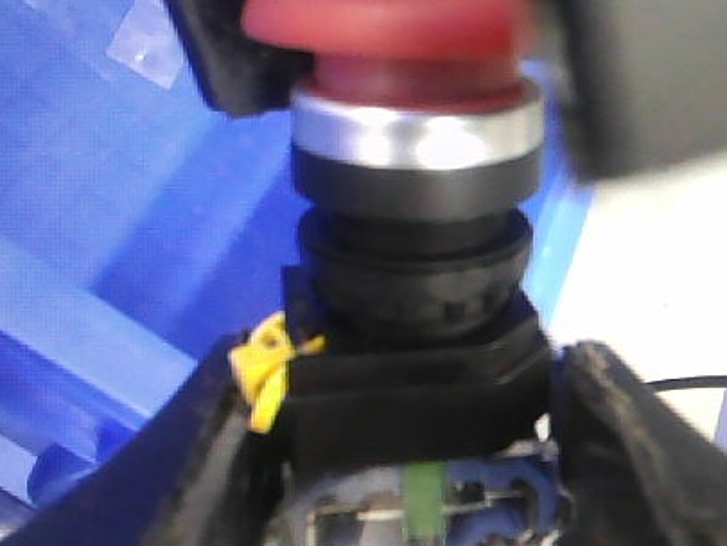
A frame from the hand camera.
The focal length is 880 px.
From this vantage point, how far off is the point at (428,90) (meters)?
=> 0.095 meters
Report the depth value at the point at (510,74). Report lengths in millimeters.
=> 99 millimeters
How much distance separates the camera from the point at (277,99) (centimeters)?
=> 10.8 centimeters
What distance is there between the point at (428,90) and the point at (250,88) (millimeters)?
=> 24 millimeters
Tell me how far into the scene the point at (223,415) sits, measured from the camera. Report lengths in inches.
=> 3.8 inches
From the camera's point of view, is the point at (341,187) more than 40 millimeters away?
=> Yes
